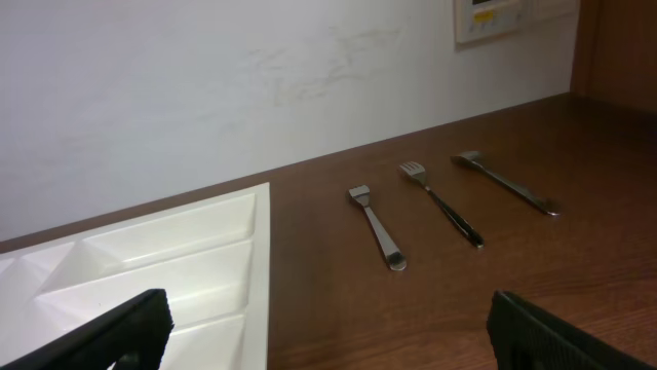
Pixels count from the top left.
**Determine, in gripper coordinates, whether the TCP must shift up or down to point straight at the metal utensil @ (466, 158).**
Go down.

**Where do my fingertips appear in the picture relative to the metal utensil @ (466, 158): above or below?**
In the picture, the fingertips are below the metal utensil @ (466, 158).

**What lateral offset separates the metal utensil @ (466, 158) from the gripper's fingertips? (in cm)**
20.2 cm right, more or less.

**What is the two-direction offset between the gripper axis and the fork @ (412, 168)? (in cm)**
You'd move 12.8 cm right and 11.6 cm down.

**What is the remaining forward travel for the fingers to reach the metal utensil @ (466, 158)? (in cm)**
Looks like 38.5 cm.

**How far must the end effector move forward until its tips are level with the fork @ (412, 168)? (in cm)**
Still 39.7 cm.

